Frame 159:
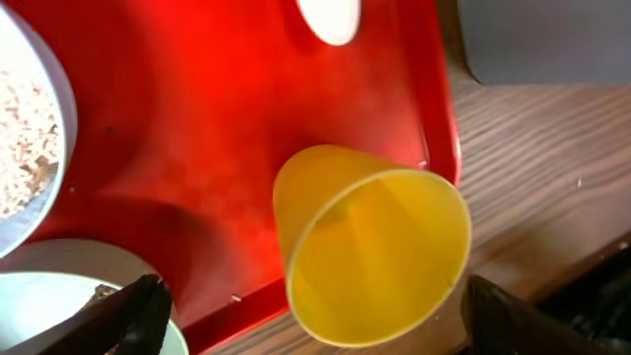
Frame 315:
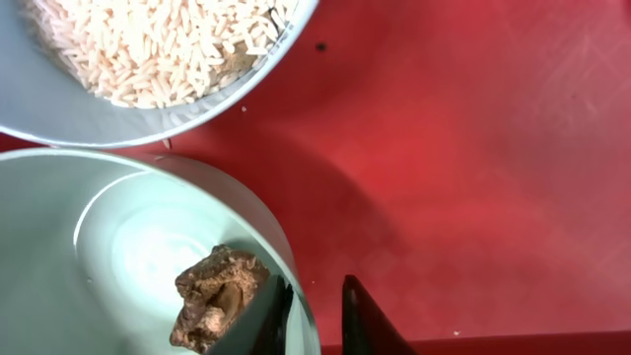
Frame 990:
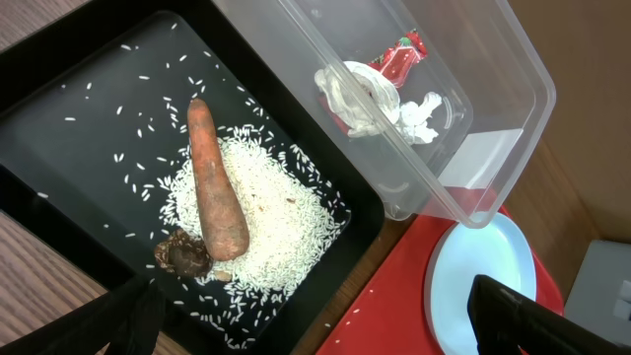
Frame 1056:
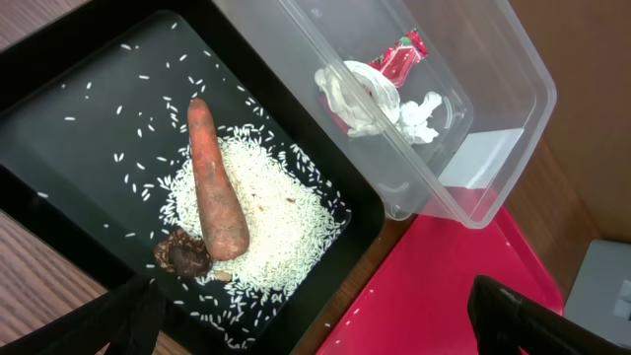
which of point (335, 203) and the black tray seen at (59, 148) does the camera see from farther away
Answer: point (335, 203)
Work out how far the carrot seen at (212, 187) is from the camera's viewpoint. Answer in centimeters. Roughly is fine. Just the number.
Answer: 23
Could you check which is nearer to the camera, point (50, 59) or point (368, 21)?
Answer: point (50, 59)
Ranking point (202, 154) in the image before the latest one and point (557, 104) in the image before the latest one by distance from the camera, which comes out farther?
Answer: point (557, 104) in the image before the latest one
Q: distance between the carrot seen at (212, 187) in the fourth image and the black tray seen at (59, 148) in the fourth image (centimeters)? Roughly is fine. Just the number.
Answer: 11
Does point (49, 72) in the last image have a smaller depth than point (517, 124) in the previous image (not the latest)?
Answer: Yes
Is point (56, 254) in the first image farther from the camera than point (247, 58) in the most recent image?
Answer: No
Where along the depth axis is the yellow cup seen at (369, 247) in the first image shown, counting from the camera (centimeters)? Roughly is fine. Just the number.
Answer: 17
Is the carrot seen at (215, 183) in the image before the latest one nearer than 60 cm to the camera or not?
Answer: Yes
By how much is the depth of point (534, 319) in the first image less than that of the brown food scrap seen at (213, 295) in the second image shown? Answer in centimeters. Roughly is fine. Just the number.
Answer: 5
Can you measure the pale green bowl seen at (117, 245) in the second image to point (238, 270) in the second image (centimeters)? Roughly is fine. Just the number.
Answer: 6
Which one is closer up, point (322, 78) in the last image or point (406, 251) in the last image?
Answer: point (322, 78) in the last image
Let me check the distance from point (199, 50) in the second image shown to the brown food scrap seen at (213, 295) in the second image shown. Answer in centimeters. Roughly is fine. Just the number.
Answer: 8
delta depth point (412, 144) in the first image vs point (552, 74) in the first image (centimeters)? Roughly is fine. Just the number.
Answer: 5
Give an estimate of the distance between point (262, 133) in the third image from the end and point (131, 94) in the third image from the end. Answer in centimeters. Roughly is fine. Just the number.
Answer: 4
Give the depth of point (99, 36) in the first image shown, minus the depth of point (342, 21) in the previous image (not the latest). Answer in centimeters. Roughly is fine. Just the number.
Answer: -18
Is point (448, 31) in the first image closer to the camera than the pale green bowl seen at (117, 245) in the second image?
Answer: No
